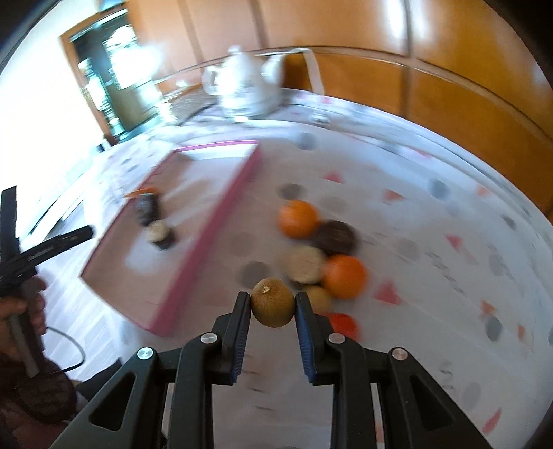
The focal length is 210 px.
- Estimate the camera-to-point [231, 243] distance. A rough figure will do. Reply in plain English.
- 9 in or so.
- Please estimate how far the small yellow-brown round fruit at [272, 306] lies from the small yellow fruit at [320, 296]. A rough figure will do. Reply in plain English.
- roughly 3 in
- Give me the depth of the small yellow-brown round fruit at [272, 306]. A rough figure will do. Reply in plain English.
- The small yellow-brown round fruit at [272, 306] sits about 4 in away.
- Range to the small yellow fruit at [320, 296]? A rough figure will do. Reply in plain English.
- The depth is 6 in.
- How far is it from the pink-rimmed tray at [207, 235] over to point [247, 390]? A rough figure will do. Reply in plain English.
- Just about 6 in.
